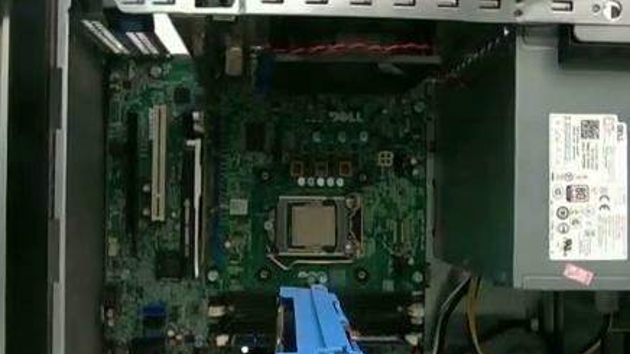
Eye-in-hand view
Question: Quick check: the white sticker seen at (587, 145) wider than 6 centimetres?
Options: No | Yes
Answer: No

